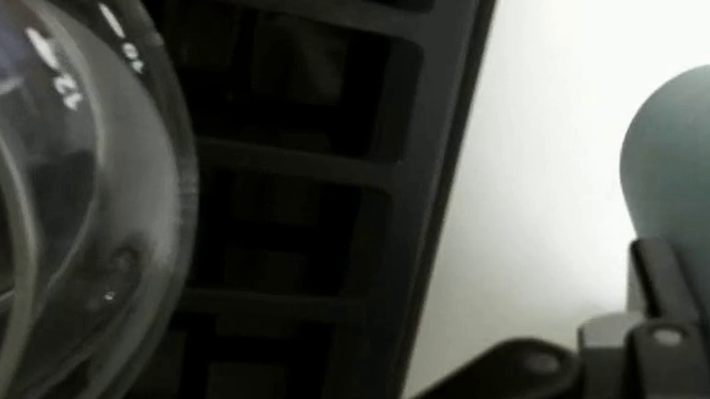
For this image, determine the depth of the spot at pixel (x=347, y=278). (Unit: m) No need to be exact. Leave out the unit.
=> 0.32
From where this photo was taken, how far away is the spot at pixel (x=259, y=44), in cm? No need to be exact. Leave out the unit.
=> 29
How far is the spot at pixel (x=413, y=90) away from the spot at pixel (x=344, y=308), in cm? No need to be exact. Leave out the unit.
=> 8
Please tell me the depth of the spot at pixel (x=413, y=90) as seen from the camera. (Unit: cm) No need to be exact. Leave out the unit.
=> 29
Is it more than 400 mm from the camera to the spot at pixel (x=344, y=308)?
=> No
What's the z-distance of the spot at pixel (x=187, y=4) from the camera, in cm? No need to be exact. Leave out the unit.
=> 28
